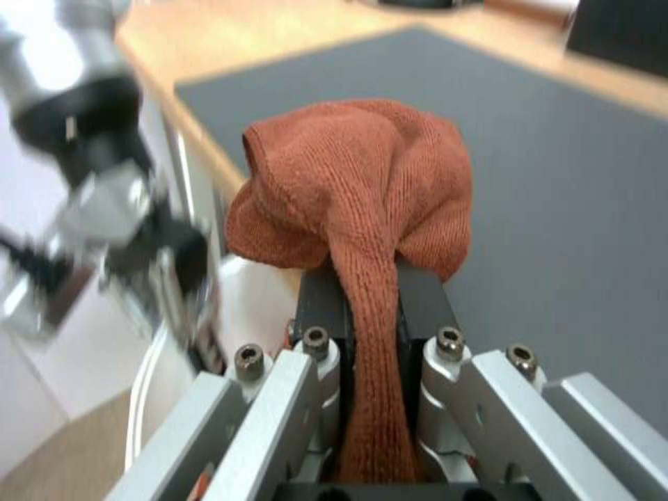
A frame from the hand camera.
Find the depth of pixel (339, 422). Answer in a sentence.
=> Pixel (339, 422) has a depth from the camera of 93 millimetres.
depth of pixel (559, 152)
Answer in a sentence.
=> The estimated depth of pixel (559, 152) from the camera is 318 millimetres.
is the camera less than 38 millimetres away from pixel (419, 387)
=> no
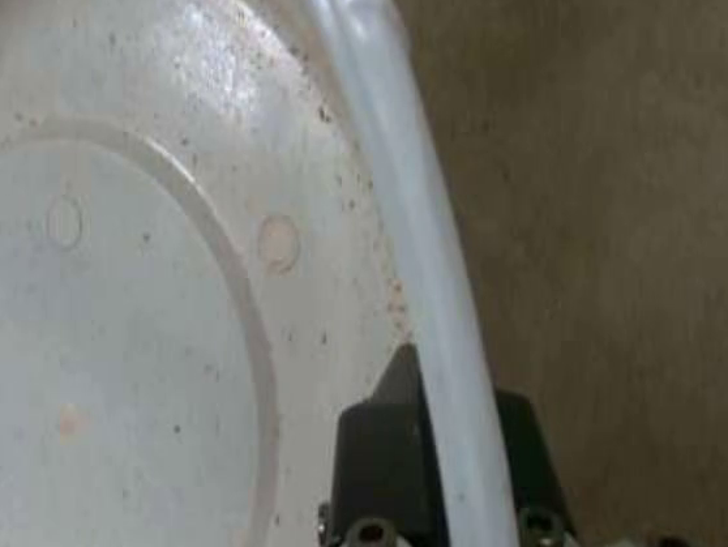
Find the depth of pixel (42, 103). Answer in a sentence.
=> Pixel (42, 103) has a depth from the camera of 194 millimetres.
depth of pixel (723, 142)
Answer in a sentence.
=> The estimated depth of pixel (723, 142) from the camera is 591 millimetres.
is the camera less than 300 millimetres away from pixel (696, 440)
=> no
